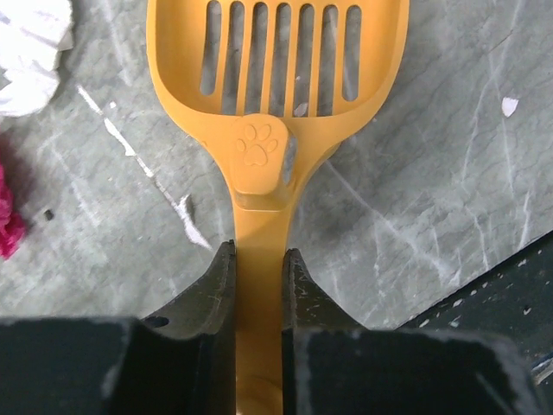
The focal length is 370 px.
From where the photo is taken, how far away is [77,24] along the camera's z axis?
185 mm

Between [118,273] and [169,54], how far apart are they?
12.5 cm

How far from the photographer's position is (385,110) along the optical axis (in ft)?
0.623

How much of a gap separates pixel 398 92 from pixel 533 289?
0.136 m

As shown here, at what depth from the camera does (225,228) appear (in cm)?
20.6

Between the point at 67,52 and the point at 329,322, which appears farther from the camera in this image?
the point at 67,52

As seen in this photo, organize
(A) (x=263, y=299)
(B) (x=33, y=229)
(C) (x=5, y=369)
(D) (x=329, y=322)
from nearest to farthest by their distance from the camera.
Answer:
(C) (x=5, y=369), (D) (x=329, y=322), (A) (x=263, y=299), (B) (x=33, y=229)

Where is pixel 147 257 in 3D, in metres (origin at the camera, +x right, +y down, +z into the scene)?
(-0.073, 0.028, 0.211)

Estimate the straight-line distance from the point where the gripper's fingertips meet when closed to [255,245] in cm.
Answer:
1.9

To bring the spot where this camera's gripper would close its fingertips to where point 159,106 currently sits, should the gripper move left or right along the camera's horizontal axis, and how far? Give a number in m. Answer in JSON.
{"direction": "left", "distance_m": 0.057}

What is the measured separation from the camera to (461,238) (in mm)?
204

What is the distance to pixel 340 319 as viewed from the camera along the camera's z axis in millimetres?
80

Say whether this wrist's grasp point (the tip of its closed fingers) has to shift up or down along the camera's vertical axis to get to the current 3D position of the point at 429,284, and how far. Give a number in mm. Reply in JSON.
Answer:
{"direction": "down", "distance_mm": 26}

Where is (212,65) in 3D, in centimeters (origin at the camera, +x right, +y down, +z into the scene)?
(-3.1, -6.8, 18.0)

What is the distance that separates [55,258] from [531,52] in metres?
0.276

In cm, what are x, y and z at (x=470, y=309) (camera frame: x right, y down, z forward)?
(11.2, 5.9, 21.2)

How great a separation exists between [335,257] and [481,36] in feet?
0.439

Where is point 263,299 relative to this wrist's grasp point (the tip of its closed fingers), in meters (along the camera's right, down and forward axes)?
(-0.001, 0.013, -0.021)

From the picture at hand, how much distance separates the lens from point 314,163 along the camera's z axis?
134mm

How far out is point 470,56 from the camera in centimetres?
18.3

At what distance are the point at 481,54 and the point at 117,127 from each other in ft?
0.619

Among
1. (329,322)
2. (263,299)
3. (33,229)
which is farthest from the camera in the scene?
(33,229)

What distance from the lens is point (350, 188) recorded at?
0.199 m

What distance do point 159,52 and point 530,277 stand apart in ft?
0.734

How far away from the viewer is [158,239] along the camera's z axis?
0.209 metres

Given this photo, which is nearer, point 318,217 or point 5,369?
point 5,369

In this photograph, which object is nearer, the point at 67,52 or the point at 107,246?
the point at 67,52
